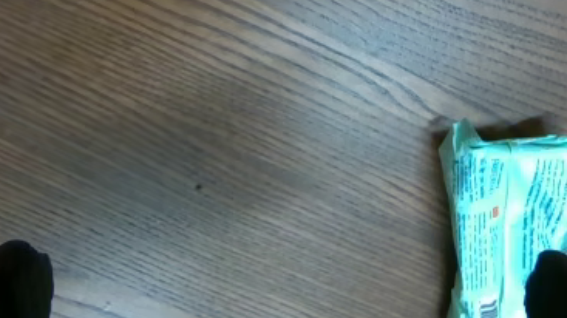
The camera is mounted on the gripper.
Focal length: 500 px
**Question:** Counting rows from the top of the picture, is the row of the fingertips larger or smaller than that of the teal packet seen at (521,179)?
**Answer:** larger

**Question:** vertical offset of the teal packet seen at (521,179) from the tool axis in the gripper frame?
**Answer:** down 69 millimetres

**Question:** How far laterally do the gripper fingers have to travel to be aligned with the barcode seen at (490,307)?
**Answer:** right 104 millimetres

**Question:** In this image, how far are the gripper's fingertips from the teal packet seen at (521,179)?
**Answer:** approx. 183 millimetres

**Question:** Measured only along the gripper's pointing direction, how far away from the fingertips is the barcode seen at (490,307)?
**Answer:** approx. 108 millimetres

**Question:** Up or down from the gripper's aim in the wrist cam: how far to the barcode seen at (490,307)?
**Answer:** down 134 millimetres

